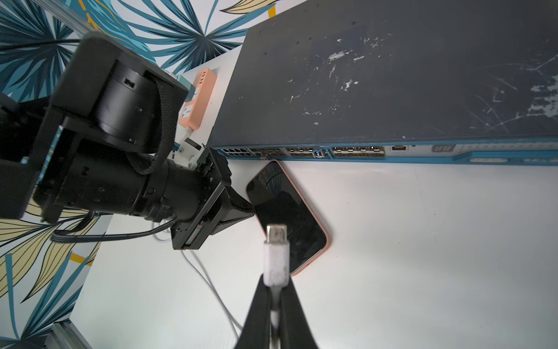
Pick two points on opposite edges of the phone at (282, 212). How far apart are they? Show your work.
Actual span ~ 15.2 cm
Opposite edges: (257, 174), (313, 260)
Span in pixels = sqrt((313 - 257)**2 + (260 - 174)**2) = 103 px
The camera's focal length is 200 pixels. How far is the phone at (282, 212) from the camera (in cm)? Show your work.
Depth = focal length * actual span / span in pixels = 200 * 15.2 / 103 = 29.5 cm
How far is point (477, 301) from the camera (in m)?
0.163
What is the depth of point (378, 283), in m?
0.200
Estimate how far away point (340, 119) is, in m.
0.241
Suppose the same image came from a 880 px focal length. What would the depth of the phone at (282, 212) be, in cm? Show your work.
Depth = focal length * actual span / span in pixels = 880 * 15.2 / 103 = 129.9 cm
